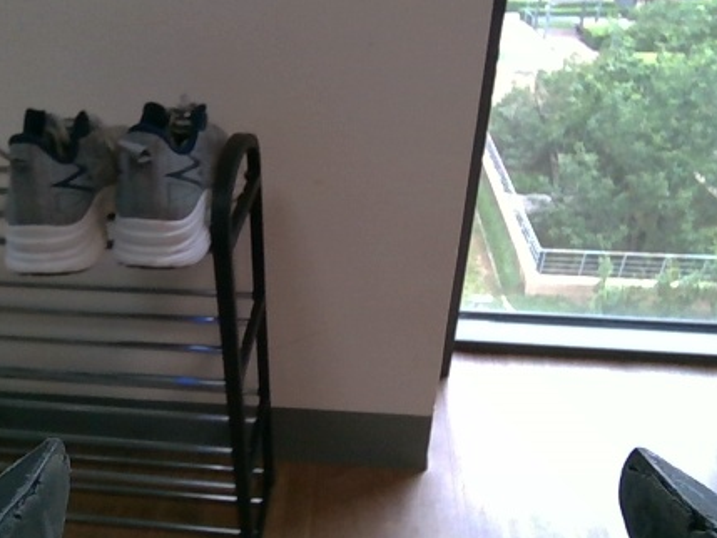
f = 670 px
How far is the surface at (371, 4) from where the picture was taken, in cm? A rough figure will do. 67 cm
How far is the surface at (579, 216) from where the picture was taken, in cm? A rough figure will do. 127 cm
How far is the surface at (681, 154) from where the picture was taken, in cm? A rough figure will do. 121 cm
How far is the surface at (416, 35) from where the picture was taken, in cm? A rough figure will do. 69 cm
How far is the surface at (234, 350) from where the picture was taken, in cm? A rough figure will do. 62 cm
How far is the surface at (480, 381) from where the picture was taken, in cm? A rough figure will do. 128 cm
